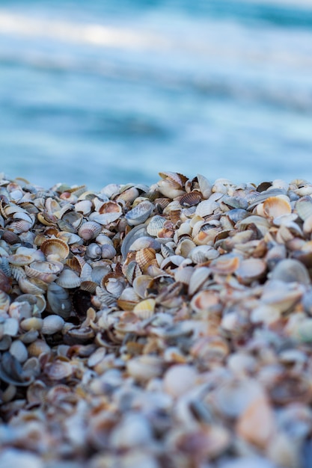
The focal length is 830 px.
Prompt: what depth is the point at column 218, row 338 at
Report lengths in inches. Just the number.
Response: 18.1

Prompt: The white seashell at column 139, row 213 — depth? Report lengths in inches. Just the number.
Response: 25.7

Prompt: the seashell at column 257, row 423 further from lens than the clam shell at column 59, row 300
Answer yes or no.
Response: No.

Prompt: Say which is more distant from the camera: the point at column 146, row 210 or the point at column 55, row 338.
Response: point at column 146, row 210

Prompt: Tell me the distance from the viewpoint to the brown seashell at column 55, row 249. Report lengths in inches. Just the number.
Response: 24.5

